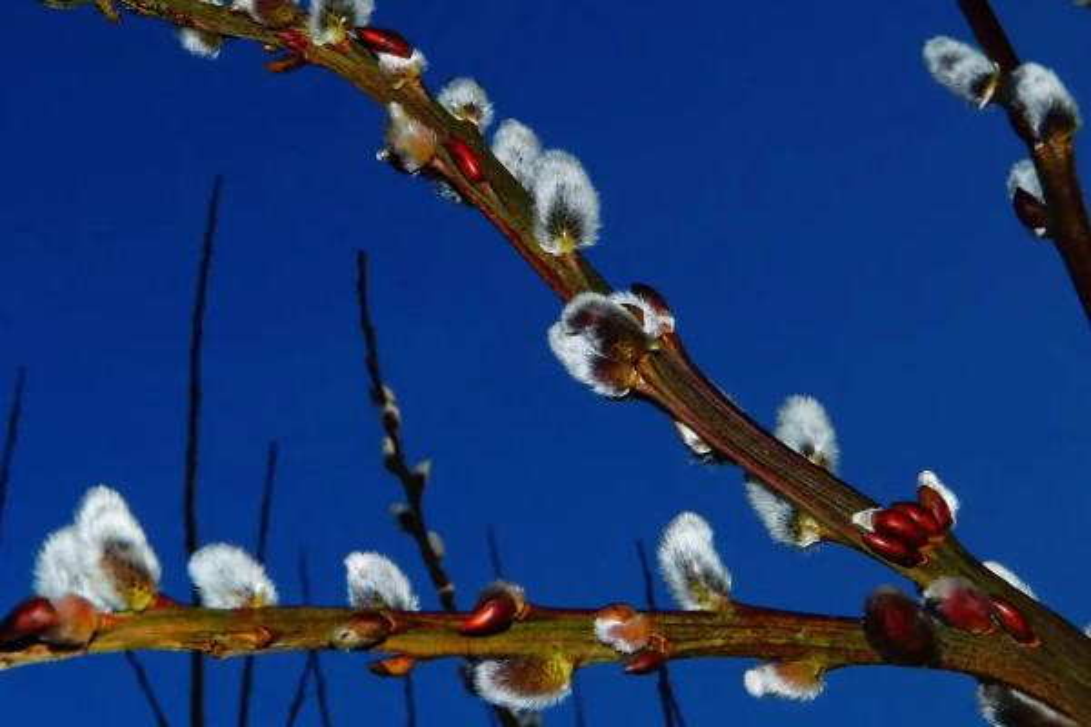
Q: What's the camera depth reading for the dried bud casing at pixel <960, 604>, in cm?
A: 21.5 cm.
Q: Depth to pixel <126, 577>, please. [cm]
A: 20.0 cm.
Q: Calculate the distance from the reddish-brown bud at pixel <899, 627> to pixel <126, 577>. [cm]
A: 8.8 cm.
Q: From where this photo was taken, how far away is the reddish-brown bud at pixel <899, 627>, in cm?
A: 20.7 cm.
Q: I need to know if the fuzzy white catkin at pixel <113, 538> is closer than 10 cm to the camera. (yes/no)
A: No.
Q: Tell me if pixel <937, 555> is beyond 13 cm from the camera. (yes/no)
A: Yes.
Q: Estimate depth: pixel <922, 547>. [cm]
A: 22.3 cm.
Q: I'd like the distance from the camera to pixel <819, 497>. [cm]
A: 22.5 cm.
